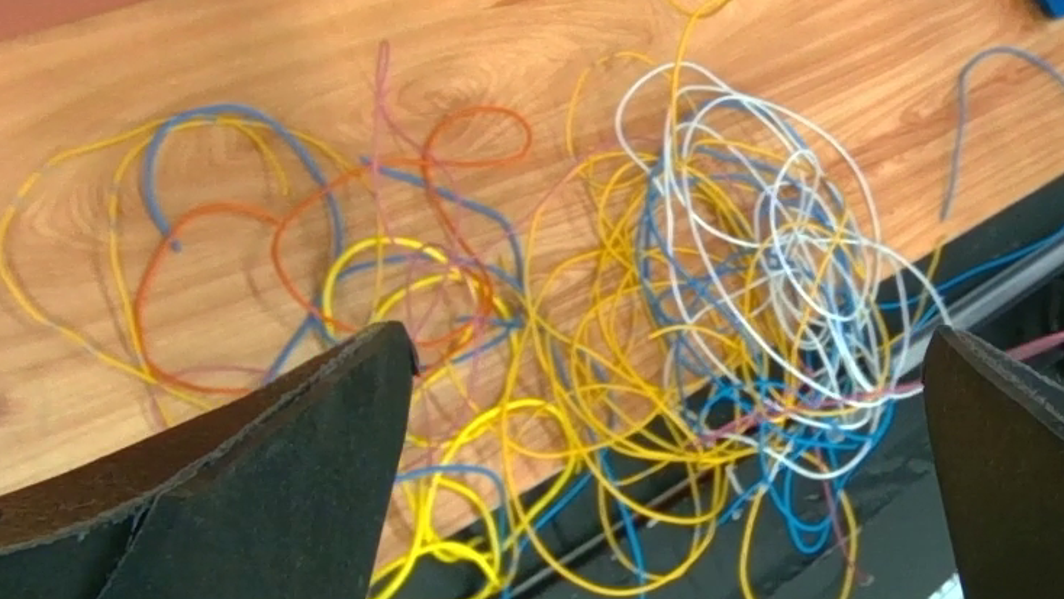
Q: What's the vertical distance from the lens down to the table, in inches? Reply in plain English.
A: It's 15.0 in up.
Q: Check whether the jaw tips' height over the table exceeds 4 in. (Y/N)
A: Y
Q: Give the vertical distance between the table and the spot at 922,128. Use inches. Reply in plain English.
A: It's 0.0 in up.
